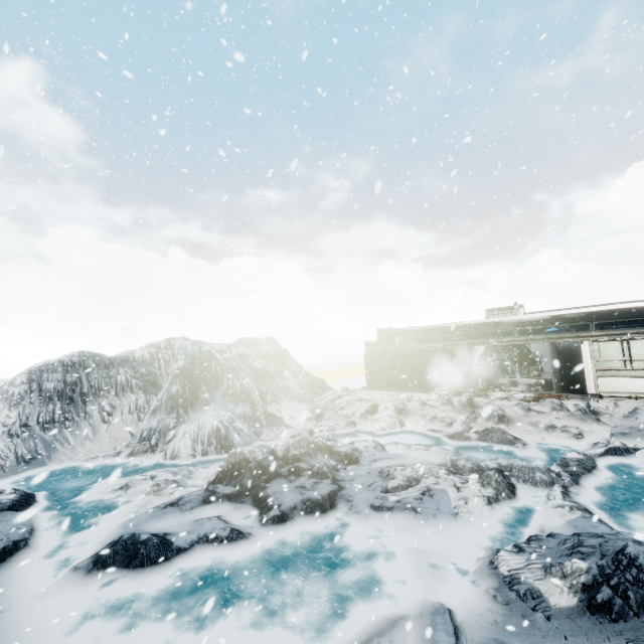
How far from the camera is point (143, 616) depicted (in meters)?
5.76

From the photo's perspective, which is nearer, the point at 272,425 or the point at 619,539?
the point at 619,539

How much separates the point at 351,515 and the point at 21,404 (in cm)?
1759

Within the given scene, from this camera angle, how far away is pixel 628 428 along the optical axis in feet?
41.2

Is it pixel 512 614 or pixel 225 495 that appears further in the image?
pixel 225 495

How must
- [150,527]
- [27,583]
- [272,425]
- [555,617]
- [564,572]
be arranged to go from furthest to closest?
[272,425], [150,527], [27,583], [564,572], [555,617]

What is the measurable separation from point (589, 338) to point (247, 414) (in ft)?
60.8

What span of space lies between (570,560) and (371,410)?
13729mm

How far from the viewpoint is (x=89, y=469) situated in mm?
13672

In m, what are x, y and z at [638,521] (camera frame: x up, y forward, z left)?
(-4.61, 7.43, -7.30)

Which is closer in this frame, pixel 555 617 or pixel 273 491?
pixel 555 617

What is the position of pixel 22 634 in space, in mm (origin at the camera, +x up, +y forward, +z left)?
(-5136, 5293, 4921)

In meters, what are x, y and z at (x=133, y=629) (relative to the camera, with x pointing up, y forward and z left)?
(-5.22, 5.46, 3.20)

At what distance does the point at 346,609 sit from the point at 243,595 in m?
2.01

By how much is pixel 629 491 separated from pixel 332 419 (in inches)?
505

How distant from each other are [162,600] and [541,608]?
650 centimetres

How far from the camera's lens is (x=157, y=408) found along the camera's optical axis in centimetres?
1803

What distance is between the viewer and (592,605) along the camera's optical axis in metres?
4.50

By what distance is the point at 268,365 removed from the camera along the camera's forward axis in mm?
24594

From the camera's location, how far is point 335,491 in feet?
30.1

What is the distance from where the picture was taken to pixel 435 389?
21.3 m

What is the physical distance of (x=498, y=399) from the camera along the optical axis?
17750 mm

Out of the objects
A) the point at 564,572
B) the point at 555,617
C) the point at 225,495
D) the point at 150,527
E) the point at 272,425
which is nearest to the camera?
the point at 555,617
